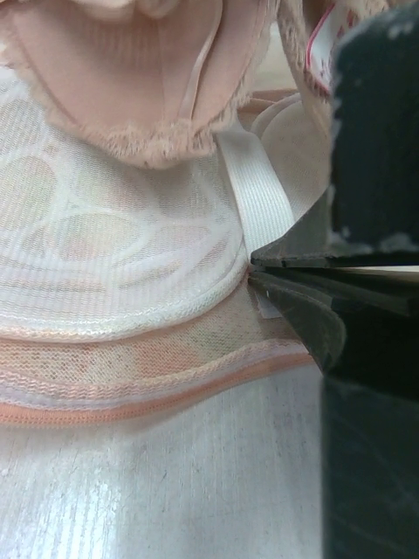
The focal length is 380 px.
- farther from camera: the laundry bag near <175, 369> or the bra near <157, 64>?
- the bra
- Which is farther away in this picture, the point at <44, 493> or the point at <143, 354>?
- the point at <143, 354>
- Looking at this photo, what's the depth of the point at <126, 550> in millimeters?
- approximately 98 millimeters
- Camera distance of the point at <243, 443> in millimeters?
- approximately 117 millimeters
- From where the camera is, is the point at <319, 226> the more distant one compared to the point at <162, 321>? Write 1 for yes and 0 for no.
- 0
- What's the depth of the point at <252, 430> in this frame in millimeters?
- approximately 119 millimeters
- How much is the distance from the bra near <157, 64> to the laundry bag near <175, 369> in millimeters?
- approximately 125 millimeters
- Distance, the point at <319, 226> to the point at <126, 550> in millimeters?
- approximately 92 millimeters
